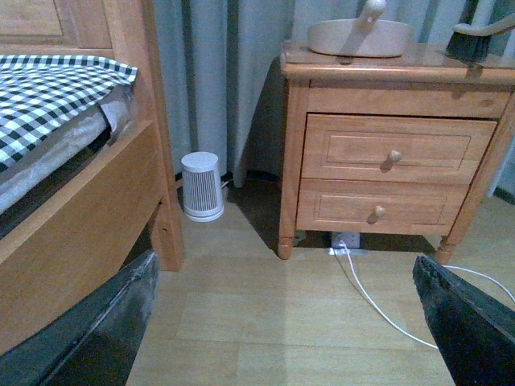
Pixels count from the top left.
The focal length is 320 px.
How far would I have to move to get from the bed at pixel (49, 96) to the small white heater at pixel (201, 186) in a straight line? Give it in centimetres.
60.6
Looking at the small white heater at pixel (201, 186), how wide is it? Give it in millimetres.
124
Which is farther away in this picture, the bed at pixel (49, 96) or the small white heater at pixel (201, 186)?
small white heater
